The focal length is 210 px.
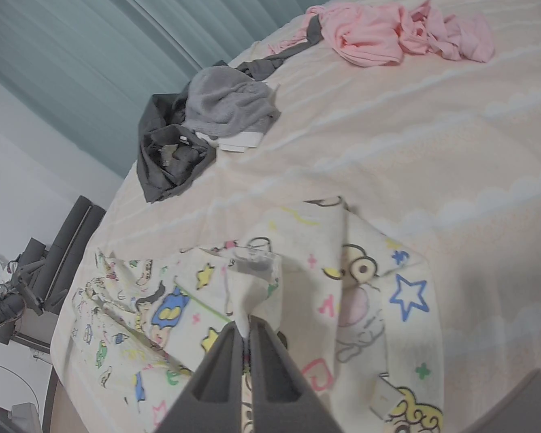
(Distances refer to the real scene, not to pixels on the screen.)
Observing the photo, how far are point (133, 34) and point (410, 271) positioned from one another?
1834 mm

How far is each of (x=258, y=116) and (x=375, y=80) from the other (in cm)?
16.7

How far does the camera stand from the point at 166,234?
1.011 ft

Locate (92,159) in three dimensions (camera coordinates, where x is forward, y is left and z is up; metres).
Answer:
(1.797, 1.981, 0.651)

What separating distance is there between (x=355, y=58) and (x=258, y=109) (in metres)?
0.161

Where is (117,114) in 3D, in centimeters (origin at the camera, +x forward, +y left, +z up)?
(146.7, 136.3, 93.9)

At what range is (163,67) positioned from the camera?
1.191 m

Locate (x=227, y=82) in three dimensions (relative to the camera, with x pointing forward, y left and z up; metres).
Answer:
(0.359, 0.078, 0.262)

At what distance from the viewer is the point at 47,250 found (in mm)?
1299

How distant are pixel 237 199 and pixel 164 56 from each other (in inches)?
61.99

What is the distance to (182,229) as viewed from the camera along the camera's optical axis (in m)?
0.288

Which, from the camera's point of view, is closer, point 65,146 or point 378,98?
point 378,98

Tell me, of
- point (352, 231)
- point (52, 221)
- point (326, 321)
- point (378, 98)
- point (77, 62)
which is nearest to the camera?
point (326, 321)

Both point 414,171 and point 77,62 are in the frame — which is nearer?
point 414,171

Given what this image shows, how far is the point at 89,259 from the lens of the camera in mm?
548

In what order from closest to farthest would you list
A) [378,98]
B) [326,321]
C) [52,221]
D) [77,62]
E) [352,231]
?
[326,321]
[352,231]
[378,98]
[77,62]
[52,221]

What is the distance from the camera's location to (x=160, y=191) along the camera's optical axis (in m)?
0.364

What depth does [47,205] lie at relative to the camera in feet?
4.475

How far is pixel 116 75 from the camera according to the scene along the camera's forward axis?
1173 mm

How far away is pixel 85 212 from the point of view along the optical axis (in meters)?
1.639

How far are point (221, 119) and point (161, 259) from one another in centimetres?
22.9

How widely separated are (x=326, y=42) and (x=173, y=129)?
38.9cm

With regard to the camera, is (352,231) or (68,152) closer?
(352,231)
